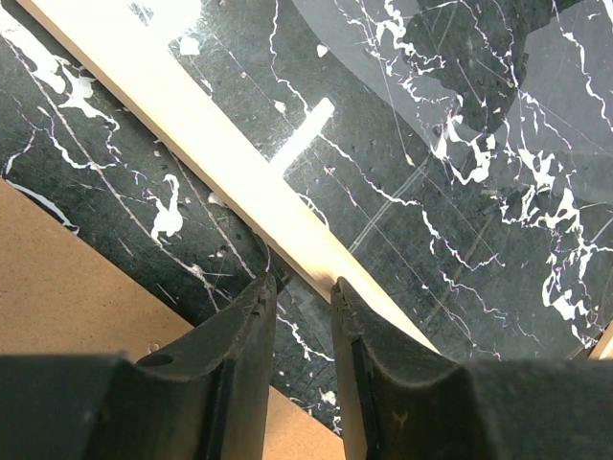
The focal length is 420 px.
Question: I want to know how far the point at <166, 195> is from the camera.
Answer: 0.136 metres

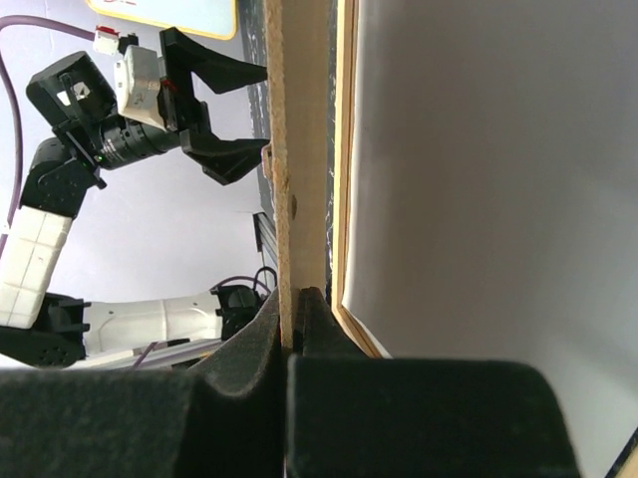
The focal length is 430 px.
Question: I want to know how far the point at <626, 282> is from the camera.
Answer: 0.186 metres

